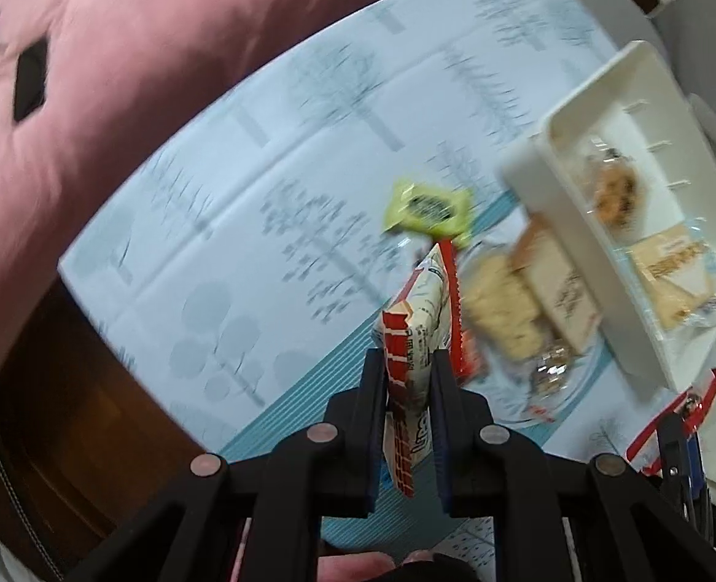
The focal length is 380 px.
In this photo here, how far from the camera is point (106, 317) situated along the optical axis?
266mm

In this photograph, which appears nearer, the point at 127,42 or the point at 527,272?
the point at 527,272

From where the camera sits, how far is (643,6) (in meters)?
0.82

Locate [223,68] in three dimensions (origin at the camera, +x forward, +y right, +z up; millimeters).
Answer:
(466, -209, 321)

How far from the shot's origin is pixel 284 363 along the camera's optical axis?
29.2 centimetres

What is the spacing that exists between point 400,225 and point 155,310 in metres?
0.21

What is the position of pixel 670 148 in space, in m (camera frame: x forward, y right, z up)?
(0.319, 0.374, 0.169)

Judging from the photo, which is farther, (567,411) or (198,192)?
(567,411)

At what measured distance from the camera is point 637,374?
32.8cm

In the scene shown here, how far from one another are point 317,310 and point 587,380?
290 mm

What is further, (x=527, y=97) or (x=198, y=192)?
(x=527, y=97)

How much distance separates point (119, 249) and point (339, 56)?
24.8 centimetres

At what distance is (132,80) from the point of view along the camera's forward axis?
1.248 feet

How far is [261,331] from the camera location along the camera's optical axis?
0.29m

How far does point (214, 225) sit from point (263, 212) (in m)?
0.04

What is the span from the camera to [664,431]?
15.9 centimetres

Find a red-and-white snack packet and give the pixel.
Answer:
[412, 336]

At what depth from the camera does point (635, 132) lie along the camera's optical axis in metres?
0.34
